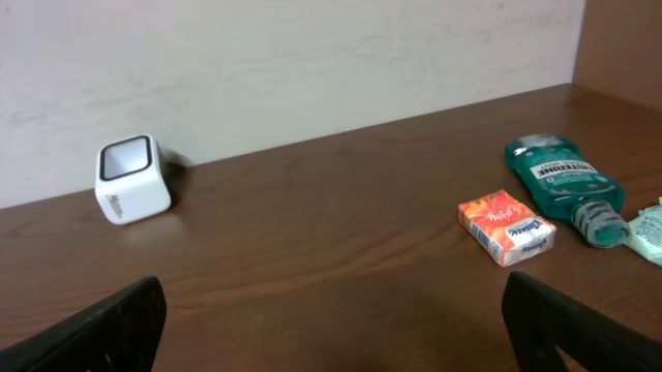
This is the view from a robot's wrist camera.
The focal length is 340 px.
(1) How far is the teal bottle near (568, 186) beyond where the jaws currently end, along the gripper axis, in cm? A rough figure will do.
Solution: 22 cm or so.
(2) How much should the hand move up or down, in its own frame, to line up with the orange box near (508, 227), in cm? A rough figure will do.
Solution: The gripper should go 9 cm down.
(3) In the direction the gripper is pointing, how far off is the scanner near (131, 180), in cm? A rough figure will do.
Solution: 33 cm ahead.
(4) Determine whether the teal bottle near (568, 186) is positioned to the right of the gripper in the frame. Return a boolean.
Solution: True
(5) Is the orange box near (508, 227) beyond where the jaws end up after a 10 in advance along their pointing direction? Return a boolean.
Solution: False
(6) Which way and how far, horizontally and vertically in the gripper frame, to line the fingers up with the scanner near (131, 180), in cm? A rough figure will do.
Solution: It's 26 cm to the left and 11 cm down.
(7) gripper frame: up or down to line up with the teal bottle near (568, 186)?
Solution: Shift down.
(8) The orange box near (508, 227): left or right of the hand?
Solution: right
